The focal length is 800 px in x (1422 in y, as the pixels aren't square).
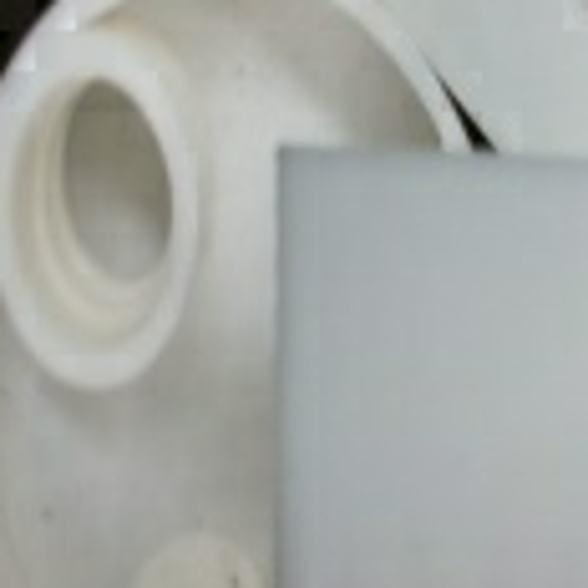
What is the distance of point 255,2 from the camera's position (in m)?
0.151

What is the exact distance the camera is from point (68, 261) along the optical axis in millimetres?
158

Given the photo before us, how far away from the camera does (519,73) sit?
13.2 centimetres

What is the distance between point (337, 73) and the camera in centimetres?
15.4

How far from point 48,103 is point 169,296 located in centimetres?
2.8

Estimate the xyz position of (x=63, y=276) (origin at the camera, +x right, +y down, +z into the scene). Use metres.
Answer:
(-0.042, -0.002, 0.154)

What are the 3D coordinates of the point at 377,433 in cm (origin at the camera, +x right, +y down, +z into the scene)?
(1.1, 1.0, 10.1)

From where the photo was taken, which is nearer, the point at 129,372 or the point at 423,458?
the point at 423,458

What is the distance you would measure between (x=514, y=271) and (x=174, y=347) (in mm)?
86

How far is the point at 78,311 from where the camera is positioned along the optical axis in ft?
0.499

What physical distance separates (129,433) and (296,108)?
0.051m

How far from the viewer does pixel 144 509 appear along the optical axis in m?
0.170

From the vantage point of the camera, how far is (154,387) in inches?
6.59

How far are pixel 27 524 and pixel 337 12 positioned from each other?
0.083 meters

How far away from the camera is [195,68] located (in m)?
0.155

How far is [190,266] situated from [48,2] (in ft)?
0.160

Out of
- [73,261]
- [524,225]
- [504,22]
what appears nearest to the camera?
[524,225]

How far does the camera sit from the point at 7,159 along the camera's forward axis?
140 mm

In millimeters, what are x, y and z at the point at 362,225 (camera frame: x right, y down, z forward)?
(8, -5, 99)

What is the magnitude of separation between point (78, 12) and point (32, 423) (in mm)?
53

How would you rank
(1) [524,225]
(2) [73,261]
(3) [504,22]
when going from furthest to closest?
(2) [73,261], (3) [504,22], (1) [524,225]

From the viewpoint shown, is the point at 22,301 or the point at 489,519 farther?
the point at 22,301

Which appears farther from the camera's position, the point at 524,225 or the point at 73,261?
the point at 73,261
